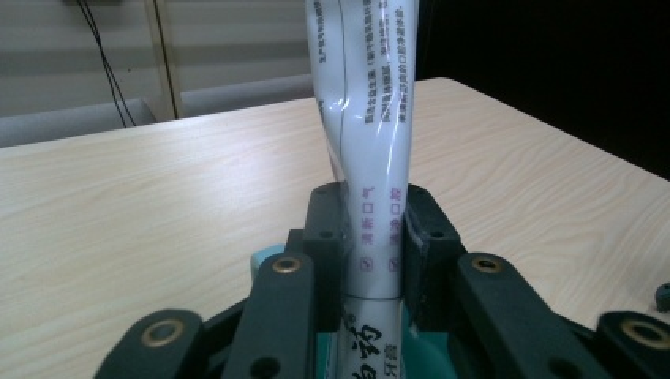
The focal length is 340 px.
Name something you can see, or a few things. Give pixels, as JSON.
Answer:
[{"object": "tube", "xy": [367, 119]}]

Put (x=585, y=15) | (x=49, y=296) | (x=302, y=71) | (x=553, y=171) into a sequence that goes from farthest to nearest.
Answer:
(x=302, y=71), (x=585, y=15), (x=553, y=171), (x=49, y=296)

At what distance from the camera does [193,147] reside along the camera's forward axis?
1.177ft

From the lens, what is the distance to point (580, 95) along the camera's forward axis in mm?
731

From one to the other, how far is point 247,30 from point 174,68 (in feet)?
1.098

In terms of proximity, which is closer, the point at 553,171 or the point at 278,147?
the point at 278,147

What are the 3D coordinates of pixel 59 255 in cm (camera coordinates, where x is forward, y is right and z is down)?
(23.7, -19.2, 4.5)

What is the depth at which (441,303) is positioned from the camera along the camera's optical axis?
0.252 ft

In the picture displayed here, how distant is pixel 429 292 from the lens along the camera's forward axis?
0.250ft

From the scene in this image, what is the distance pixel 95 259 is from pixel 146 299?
5.4 cm

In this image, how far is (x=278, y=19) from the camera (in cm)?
147.7

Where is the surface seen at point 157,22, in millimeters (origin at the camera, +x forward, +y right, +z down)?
(1203, -629, -591)

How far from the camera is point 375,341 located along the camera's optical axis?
8.4cm

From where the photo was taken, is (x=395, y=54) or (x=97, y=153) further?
(x=97, y=153)

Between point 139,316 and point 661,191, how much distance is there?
545 millimetres

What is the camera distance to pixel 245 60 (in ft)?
4.921

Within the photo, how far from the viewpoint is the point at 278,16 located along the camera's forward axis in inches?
57.92

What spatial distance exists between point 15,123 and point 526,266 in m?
1.498
